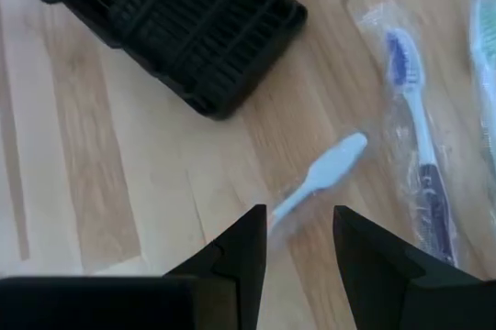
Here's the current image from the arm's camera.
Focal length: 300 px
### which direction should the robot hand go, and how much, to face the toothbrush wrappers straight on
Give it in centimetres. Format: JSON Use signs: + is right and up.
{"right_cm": 6, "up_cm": 2}

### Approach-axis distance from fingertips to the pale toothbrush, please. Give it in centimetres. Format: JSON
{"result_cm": 3}

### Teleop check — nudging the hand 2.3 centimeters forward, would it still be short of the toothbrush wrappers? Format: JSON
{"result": true}

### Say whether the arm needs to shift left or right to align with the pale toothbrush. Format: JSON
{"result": "right"}

